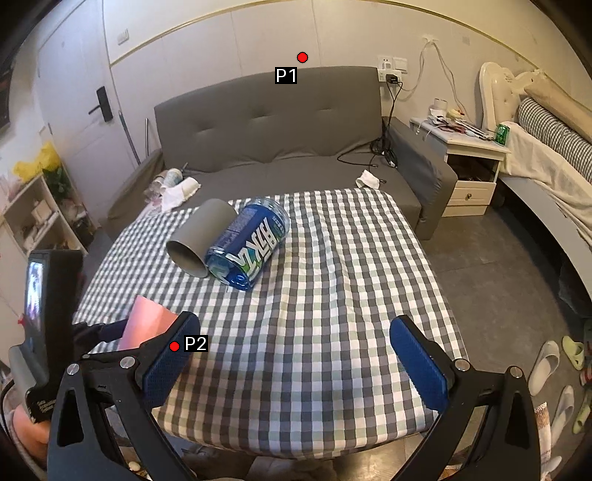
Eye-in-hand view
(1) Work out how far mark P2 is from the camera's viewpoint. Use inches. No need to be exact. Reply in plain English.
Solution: I'd estimate 3 inches.
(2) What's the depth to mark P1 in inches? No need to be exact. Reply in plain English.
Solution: I'd say 32 inches.
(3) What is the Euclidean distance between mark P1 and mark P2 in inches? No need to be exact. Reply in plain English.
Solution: Approximately 48 inches.
